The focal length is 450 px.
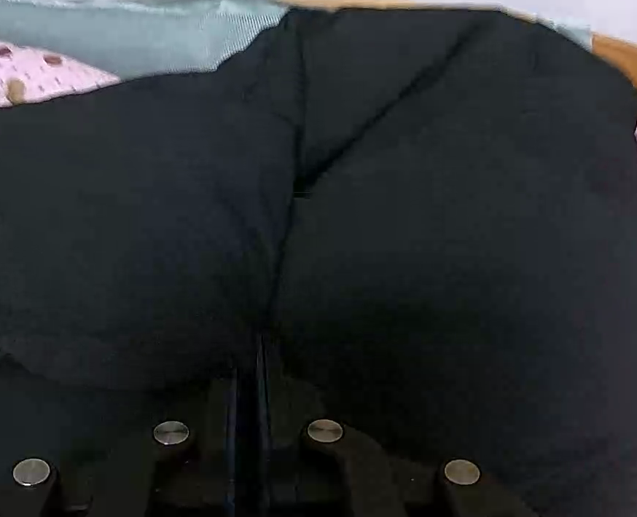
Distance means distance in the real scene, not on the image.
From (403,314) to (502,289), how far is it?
31 mm

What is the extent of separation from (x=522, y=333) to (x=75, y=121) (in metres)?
0.177

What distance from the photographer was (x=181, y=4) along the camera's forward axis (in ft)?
1.313

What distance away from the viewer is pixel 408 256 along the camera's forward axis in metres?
0.132

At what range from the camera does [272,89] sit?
0.164m

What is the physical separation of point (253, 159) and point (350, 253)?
4.6 centimetres

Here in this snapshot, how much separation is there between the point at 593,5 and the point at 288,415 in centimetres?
55.0

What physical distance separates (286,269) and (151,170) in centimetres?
5.5

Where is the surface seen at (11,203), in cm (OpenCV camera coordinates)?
(-10.8, -1.9, 13.2)

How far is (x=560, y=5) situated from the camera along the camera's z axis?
40.1cm

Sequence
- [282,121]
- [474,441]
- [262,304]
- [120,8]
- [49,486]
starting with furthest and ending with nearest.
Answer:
1. [120,8]
2. [282,121]
3. [262,304]
4. [474,441]
5. [49,486]

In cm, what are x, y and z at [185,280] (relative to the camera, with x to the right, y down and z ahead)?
(-3.8, 0.7, 12.7)

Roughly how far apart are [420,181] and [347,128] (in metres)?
0.038

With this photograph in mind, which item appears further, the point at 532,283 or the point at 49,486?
the point at 532,283

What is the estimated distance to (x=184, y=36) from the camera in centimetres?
37.8

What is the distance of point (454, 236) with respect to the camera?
13.2cm

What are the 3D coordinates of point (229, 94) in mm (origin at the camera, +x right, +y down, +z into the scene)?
(-33, -64, 164)

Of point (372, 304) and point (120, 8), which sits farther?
point (120, 8)

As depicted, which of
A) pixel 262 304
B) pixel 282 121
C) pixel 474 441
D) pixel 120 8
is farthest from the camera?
pixel 120 8

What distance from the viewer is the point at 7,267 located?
0.120 meters

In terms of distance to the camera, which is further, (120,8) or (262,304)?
(120,8)

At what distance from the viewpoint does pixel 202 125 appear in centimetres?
15.2

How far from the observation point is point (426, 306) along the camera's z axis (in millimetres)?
128
